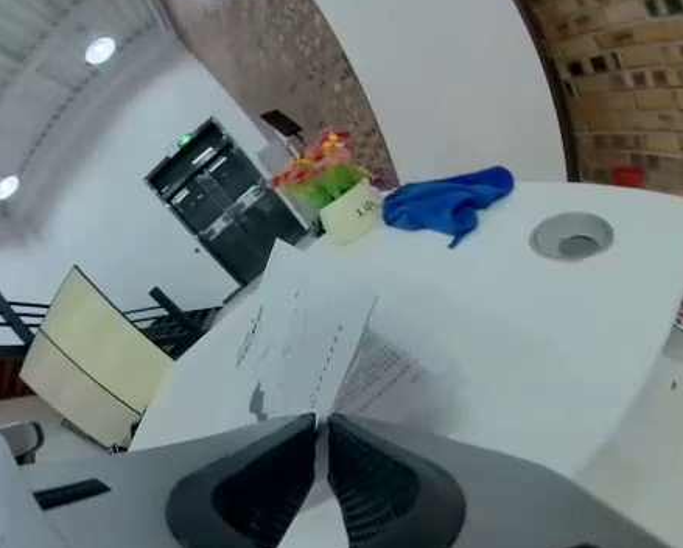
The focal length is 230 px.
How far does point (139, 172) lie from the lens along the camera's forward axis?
3.733 meters

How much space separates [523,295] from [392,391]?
109 mm

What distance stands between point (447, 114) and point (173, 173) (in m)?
5.322

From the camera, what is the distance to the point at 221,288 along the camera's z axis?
4885mm

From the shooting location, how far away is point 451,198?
0.803 ft

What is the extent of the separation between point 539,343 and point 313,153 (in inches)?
16.53

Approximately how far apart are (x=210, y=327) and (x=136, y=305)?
6.772 feet

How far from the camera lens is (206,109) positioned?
12.936ft

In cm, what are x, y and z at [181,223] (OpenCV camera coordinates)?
(-334.5, -114.5, 431.1)

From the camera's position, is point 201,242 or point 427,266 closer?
point 427,266

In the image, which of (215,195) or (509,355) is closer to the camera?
(509,355)

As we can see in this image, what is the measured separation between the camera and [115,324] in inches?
62.11

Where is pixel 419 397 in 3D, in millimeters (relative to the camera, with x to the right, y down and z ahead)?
(49, 74, 128)

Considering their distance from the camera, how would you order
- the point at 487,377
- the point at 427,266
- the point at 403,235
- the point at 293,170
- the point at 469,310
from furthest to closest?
the point at 293,170, the point at 403,235, the point at 427,266, the point at 469,310, the point at 487,377

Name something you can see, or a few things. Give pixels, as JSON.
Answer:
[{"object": "cover", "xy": [277, 340]}]

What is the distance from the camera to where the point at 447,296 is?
0.588 feet

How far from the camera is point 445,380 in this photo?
0.417 feet

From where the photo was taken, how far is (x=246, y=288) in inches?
191.37
